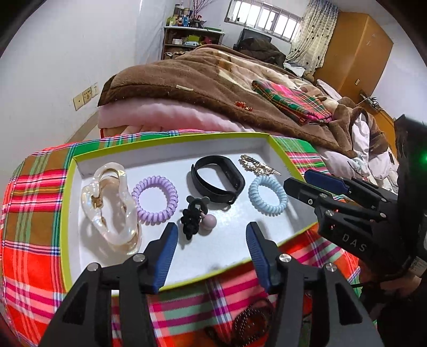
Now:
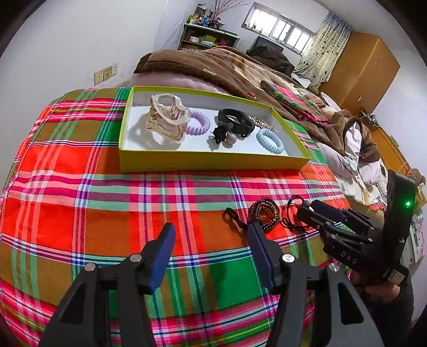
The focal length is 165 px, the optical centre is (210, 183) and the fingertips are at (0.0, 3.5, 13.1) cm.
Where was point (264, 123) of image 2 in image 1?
[259, 164]
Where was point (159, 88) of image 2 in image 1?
[108, 147]
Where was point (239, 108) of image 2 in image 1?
[222, 148]
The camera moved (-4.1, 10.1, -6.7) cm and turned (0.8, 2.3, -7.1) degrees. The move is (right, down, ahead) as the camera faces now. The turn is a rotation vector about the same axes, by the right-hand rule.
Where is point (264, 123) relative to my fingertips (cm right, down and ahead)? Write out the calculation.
Same point in image 1: (259, 164)
Lens distortion: too large to triangulate
Estimated depth ≈ 30.1 cm
Right of the camera ≈ 10.7 cm
Down from the camera ≈ -11.9 cm
Offset = (right, down, depth) − fingertips = (10.7, -11.9, 30.1) − (0.0, 3.5, 13.1) = (10.7, -15.4, 17.0) cm
Is that point where the fingertips would close? no
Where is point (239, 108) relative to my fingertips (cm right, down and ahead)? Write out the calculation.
Same point in image 1: (222, 148)
Lens distortion: too large to triangulate
Estimated depth ≈ 29.4 cm
Right of the camera ≈ 5.5 cm
Down from the camera ≈ -14.7 cm
Offset = (right, down, depth) − fingertips = (5.5, -14.7, 29.4) − (0.0, 3.5, 13.1) = (5.5, -18.2, 16.3) cm
Is that point where the fingertips would close? no
